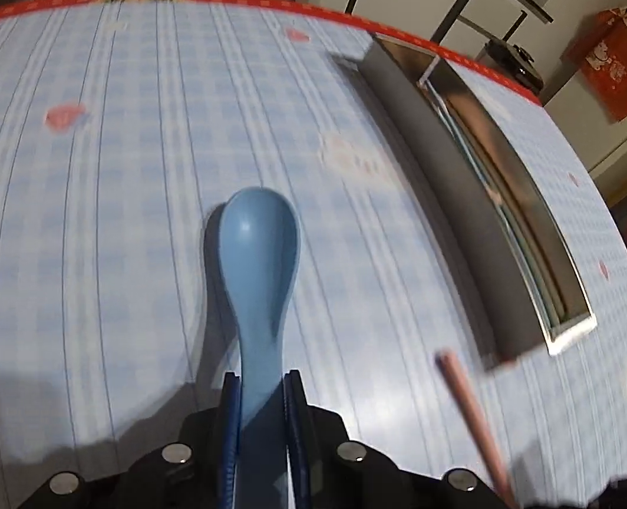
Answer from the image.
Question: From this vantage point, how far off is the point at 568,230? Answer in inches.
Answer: Estimated at 13.6 inches.

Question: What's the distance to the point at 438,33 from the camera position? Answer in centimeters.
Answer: Depth: 123.0 centimeters.

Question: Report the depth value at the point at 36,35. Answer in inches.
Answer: It's 7.7 inches away.

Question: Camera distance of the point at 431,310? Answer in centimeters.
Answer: Maybe 19.7 centimeters.

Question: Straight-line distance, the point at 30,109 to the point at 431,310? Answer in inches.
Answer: Approximately 10.6 inches.

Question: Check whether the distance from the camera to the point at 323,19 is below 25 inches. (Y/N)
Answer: Y

